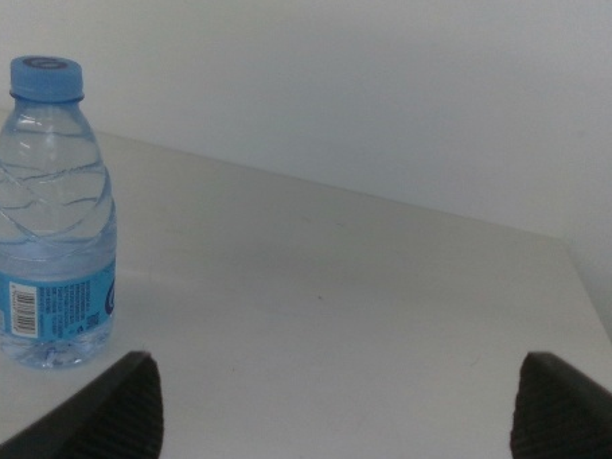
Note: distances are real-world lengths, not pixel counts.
Length of the straight line joining the point at (131, 137) and the point at (281, 259)? Answer in a sentence. Between the point at (131, 137) and the point at (281, 259), the distance is 27.1 cm.
Distance of the point at (557, 426) from the lens? Answer in a sentence. Seen from the camera, the point at (557, 426) lies at a depth of 10.0 cm.
What distance is the point at (131, 137) from the camera at? Answer in a sentence. The point at (131, 137) has a depth from the camera of 66.8 cm.
Estimate depth: the point at (361, 291). Answer in a sentence. Relative to the camera, the point at (361, 291) sits at a depth of 47.9 cm.
For this photo, is the point at (281, 259) or the point at (127, 435) closer to the camera? Answer in a sentence. When the point at (281, 259) and the point at (127, 435) are compared by distance to the camera, the closer is the point at (127, 435).
Which is further into the scene, the point at (463, 427) or the point at (597, 321)? Answer in a sentence. Seen from the camera, of the point at (463, 427) and the point at (597, 321) the further one is the point at (597, 321).
The point at (127, 435) and the point at (463, 427): distance? Answer in a sentence. The estimated distance from the point at (463, 427) to the point at (127, 435) is 31.1 cm.
